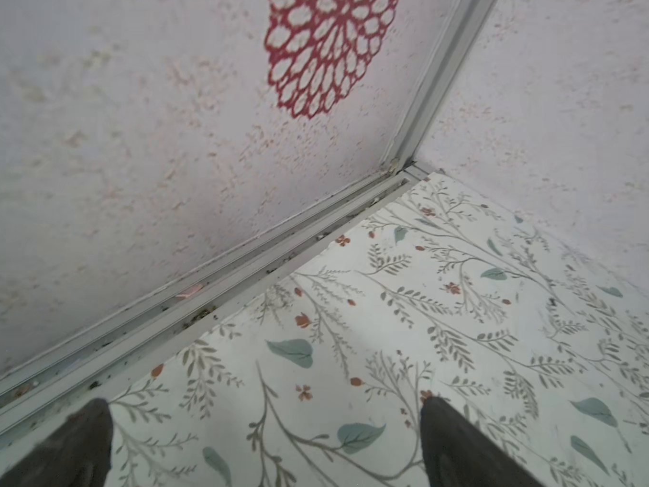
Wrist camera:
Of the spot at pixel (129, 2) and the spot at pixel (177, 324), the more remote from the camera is the spot at pixel (177, 324).
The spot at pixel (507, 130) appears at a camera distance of 449 millimeters.
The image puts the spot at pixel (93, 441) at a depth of 76 millimeters.
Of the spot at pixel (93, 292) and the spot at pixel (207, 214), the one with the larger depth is the spot at pixel (207, 214).
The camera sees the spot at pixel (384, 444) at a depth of 198 millimeters.
